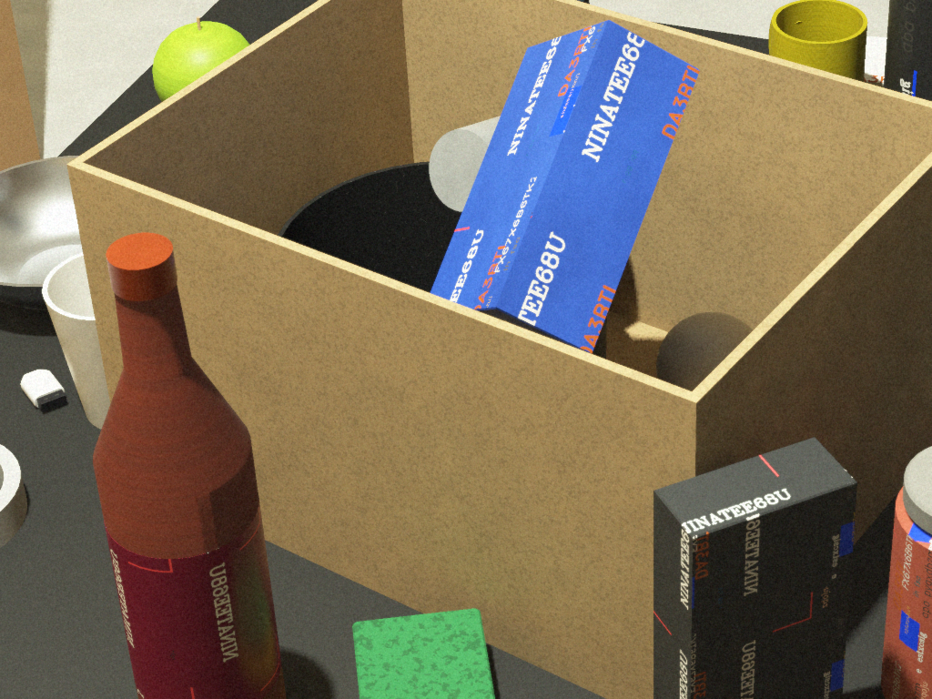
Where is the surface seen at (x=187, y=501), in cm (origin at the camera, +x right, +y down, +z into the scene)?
(-13.0, 7.1, 104.5)

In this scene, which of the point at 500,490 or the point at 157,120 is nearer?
the point at 500,490

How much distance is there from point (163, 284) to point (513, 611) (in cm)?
30.1

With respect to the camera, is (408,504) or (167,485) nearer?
(167,485)

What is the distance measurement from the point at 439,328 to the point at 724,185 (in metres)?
0.304

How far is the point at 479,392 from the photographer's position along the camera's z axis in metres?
1.116

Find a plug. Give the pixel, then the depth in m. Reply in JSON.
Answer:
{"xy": [44, 390], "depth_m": 1.410}

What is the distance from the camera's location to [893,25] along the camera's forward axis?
59.59 inches

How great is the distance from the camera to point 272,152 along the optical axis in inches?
53.75

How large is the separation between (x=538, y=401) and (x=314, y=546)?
0.768 ft

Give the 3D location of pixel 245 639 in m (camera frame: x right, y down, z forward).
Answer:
(-0.110, 0.144, 1.110)

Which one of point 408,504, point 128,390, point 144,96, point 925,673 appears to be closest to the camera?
point 128,390

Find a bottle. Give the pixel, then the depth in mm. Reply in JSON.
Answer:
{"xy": [181, 503], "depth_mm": 1044}

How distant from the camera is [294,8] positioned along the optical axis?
1828mm

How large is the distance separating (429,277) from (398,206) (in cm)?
5.9

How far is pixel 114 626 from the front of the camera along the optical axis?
1.247 metres

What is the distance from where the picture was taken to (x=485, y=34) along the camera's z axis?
1399mm

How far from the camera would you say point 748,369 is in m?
1.065

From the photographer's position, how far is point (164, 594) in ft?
3.538
